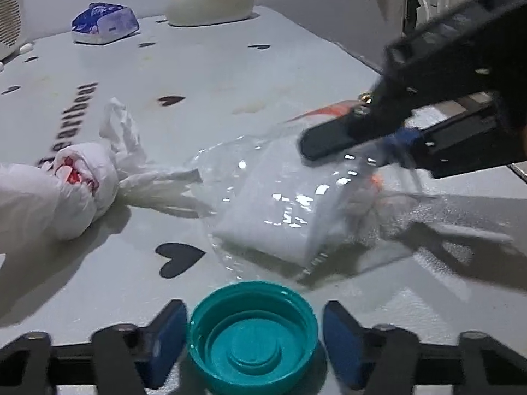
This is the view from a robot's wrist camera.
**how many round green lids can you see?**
there's just one.

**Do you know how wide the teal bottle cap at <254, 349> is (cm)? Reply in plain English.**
It measures about 4.6 centimetres.

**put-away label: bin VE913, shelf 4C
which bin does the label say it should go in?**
bin VE913

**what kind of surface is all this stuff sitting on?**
it's on a white surface printed with dark hearts and some dark lettering.

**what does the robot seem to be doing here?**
it looks like a gripper is handling a clear plastic bag or wrapper on the table.

